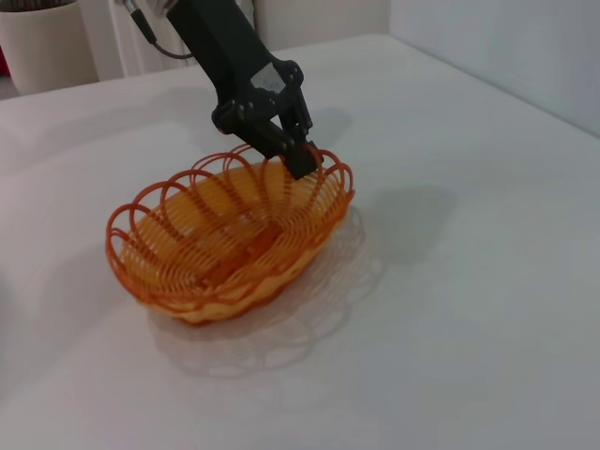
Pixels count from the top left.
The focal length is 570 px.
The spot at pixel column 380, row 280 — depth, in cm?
From the viewpoint of this photo, the spot at pixel column 380, row 280 is 35.0cm away.

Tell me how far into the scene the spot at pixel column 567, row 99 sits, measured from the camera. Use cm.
The depth of the spot at pixel column 567, row 99 is 51.3cm.

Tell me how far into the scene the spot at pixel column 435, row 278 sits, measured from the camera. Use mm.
The camera is separated from the spot at pixel column 435, row 278 by 349mm.

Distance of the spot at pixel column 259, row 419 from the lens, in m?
The spot at pixel column 259, row 419 lies at roughly 0.271m from the camera.

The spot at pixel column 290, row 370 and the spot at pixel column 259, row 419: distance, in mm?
A straight line from the spot at pixel column 290, row 370 to the spot at pixel column 259, row 419 would be 32mm long.

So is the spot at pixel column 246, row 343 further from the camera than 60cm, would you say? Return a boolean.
False

